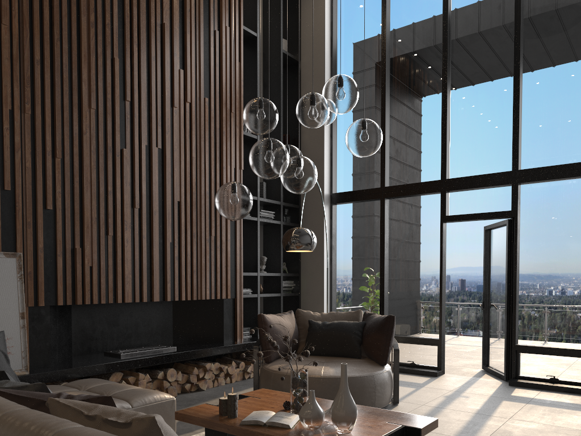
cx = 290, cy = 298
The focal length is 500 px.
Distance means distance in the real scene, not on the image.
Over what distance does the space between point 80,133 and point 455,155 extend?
4.43 meters

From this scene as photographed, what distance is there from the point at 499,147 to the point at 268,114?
392 cm

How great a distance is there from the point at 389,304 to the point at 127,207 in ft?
12.4

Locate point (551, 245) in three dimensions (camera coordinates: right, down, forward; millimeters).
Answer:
(3005, -614, 5713)

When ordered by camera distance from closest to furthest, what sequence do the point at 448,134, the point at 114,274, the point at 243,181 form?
the point at 114,274, the point at 448,134, the point at 243,181

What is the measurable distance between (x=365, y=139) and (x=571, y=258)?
373 cm

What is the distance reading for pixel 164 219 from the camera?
5.31m

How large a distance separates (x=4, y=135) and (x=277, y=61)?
4.28m

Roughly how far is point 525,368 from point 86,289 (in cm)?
494

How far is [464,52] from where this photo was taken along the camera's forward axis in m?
6.24

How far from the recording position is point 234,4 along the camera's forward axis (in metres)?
6.08

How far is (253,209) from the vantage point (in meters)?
6.78

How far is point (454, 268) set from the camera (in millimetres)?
23749

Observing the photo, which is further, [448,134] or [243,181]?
[243,181]

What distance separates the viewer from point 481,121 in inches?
242

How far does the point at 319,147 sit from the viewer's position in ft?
23.9

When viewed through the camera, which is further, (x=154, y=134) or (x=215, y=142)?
(x=215, y=142)

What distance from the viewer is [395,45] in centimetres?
680

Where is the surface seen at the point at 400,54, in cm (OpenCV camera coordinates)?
(150, -332, 676)

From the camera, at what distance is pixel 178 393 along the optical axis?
533 cm

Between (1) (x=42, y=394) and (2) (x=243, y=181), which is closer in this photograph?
(1) (x=42, y=394)

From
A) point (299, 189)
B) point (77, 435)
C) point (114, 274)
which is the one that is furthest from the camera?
point (114, 274)

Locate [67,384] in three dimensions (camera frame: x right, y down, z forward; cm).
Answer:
(-182, 70, 405)
